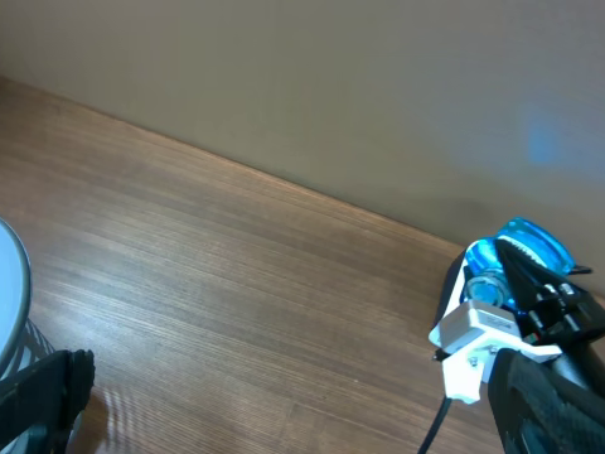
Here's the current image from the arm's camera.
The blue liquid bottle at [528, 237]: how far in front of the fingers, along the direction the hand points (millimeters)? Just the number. 278
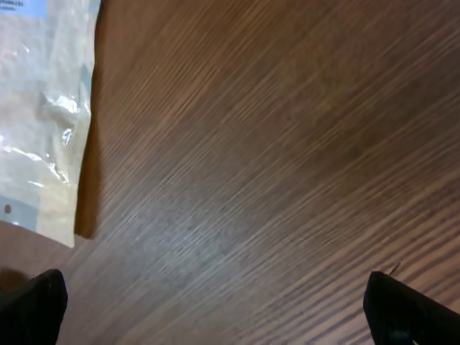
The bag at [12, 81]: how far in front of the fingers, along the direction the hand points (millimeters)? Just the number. 184
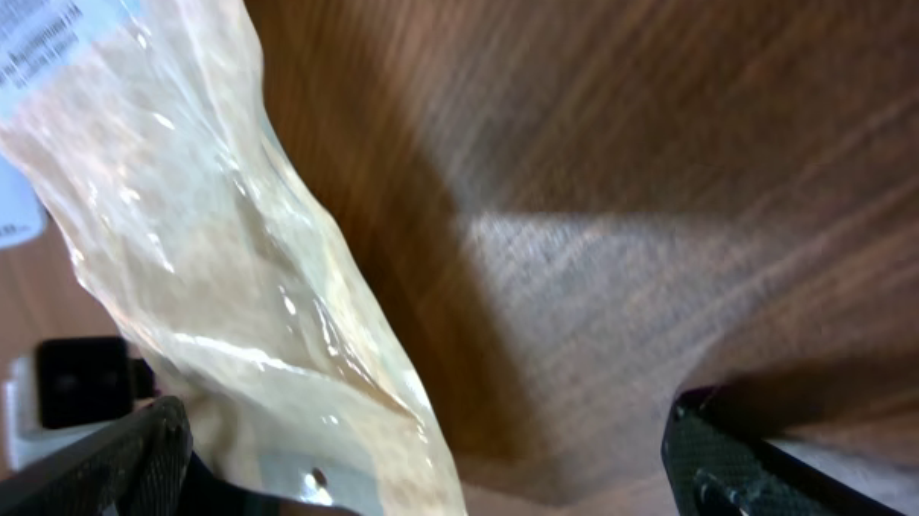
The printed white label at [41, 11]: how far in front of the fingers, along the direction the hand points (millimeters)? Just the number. 65
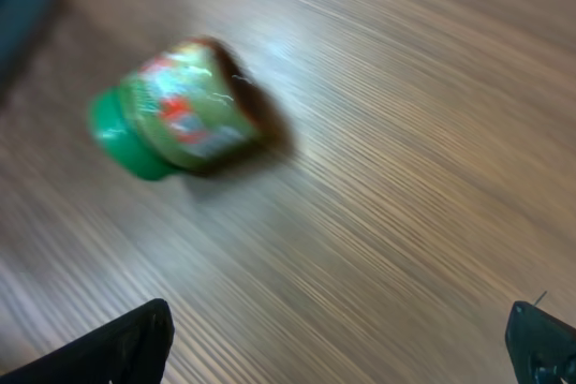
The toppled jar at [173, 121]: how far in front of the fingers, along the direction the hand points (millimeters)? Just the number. 124
